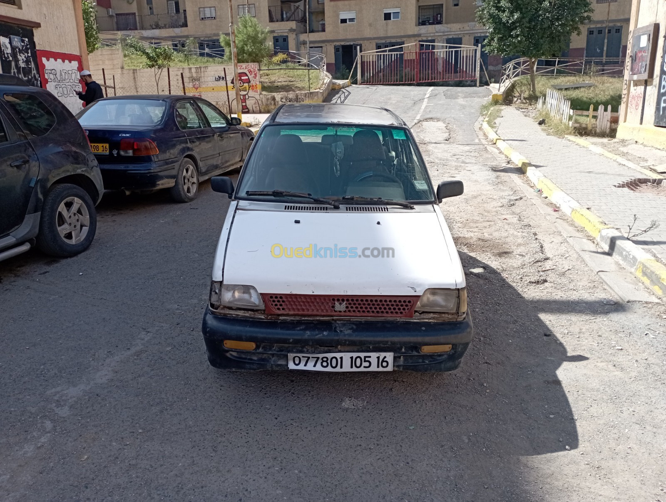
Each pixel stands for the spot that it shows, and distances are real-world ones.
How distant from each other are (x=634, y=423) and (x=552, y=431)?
535 mm

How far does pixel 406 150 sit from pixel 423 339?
6.17 feet

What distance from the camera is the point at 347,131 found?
4.41 m

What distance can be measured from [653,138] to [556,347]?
36.9 feet

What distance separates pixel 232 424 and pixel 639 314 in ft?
11.8

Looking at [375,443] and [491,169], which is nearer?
[375,443]

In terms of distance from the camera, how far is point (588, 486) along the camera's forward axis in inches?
106

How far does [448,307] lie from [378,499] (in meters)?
1.16

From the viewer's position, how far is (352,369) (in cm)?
315

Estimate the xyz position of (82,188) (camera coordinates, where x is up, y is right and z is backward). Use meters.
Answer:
(0.73, -2.93, -6.27)

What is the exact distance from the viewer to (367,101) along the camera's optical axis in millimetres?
24484

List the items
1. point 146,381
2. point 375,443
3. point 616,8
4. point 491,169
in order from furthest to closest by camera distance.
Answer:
1. point 616,8
2. point 491,169
3. point 146,381
4. point 375,443

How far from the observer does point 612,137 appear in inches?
588

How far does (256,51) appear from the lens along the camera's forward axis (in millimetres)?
32156

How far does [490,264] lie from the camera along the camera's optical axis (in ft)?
19.0

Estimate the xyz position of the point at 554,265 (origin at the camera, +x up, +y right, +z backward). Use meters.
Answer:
(-0.16, 2.38, -5.76)

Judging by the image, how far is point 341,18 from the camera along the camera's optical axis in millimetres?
43094

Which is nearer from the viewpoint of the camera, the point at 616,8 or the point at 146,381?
the point at 146,381

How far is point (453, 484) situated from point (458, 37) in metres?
43.7

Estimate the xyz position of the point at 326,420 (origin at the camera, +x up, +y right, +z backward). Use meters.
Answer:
(-1.01, -0.04, -3.19)

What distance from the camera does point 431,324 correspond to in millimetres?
3188

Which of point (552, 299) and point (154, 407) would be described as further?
point (552, 299)

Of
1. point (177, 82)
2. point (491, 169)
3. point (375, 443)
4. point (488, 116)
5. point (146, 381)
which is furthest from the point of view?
point (177, 82)
